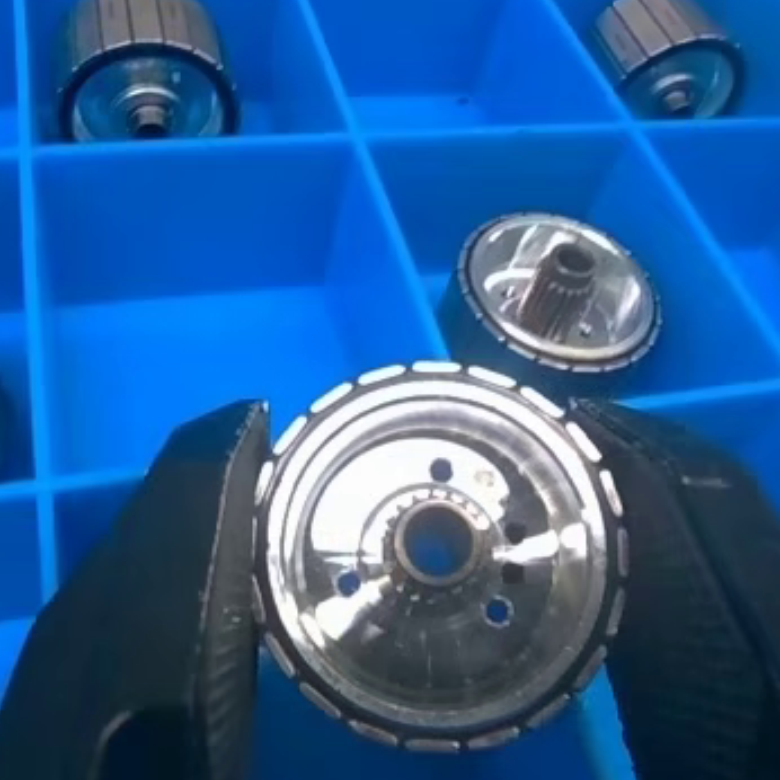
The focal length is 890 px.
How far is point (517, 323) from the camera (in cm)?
13.5
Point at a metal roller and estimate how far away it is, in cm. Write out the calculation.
Position in the image: (140, 61)
Edge pixels: (62, 62), (224, 57)
Size in the image = sqrt((224 - 62)^2 + (62 - 57)^2) = 162 px
Actual size: about 2.7 cm
Depth = focal length * actual size / size in the image = 890 * 2.7 / 162 = 14.8 cm
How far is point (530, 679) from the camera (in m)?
0.09
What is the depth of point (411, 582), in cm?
8.9
